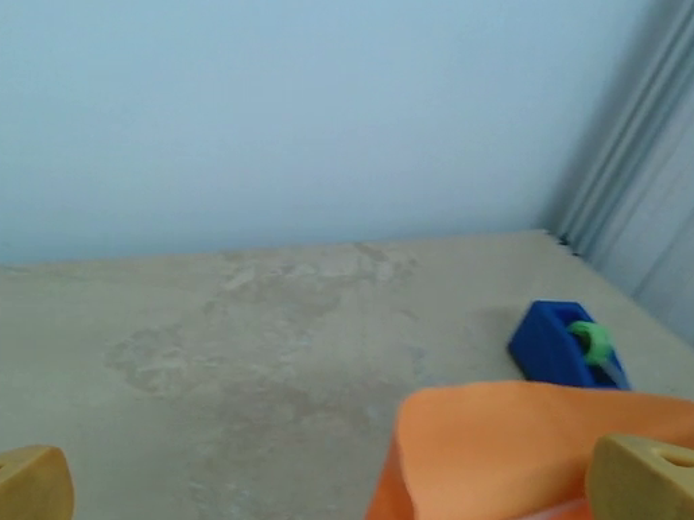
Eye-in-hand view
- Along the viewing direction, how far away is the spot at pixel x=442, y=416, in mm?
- 199 mm
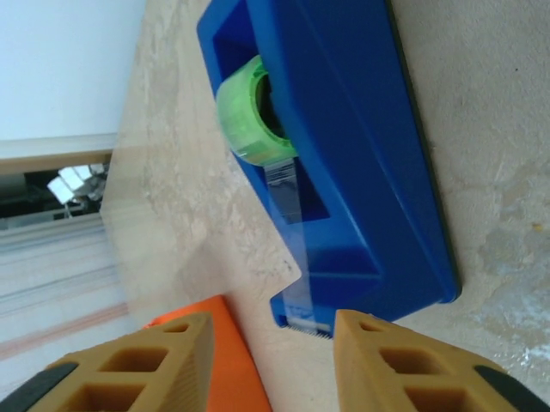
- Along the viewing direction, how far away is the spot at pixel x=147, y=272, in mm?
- 610 mm
